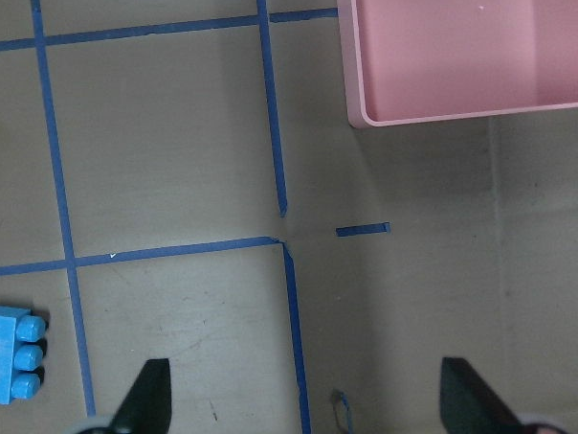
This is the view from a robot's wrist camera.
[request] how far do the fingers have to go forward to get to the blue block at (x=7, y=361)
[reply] about 11.4 inches
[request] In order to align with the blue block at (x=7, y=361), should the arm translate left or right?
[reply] left
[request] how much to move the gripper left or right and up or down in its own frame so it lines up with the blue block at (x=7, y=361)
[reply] left by 11.7 inches, down by 5.5 inches
